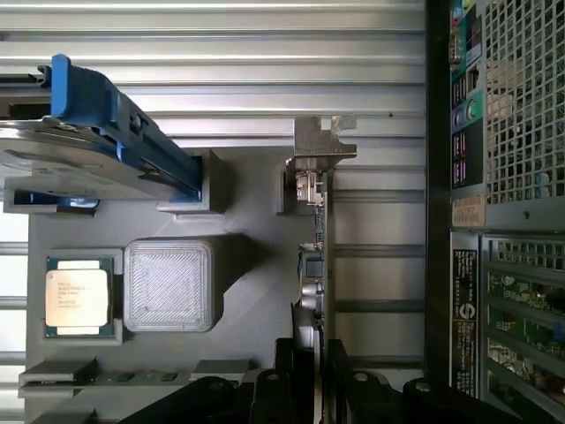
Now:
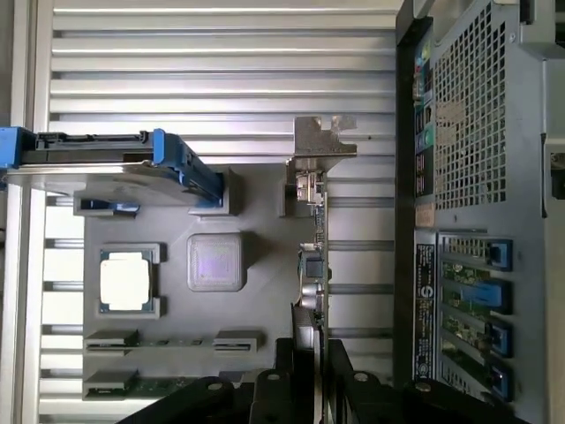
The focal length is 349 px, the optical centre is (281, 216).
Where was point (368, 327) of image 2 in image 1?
[391, 354]
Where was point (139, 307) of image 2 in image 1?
[96, 331]
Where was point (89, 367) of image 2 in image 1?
[32, 409]
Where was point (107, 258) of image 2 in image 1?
[55, 267]
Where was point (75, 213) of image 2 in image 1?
[8, 209]
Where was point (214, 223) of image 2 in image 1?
[193, 223]
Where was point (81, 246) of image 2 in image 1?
[26, 252]
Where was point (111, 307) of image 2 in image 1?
[60, 331]
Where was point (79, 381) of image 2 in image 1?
[22, 422]
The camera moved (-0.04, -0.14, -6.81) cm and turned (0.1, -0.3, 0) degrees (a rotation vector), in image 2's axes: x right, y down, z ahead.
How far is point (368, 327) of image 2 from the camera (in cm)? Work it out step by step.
Same point in image 1: (391, 354)
Lens distortion: small
With the camera's turn undone = (391, 354) rotated by (-0.1, 0.3, 0) degrees = (393, 355)
Shift in y = 355 − 327 = 28 px
Pixels from centre = 355 − 216 = 139 px
Depth = (focal length × move down − pixels from centre × move ahead) ÷ shift = (349 × (-0.14) − 139 × (-6.81)) ÷ 28 = (-48.86 − (-946.59)) ÷ 28 = 897.73 ÷ 28 = 32.1 cm
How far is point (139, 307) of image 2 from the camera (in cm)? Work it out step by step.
Same point in image 1: (96, 331)
Lens distortion: small
With the camera's turn undone = (96, 331) rotated by (-0.1, 0.3, 0) degrees = (98, 331)
Shift in x = 98 − 139 = -41 px
Pixels from centre = 98 − 281 = -183 px
Depth = (focal length × move right − pixels from centre × move ahead) ÷ shift = (349 × (-0.04) − (-183) × (-6.81)) ÷ (-41) = (-13.96 − 1246.23) ÷ (-41) = -1260.19 ÷ (-41) = 30.7 cm
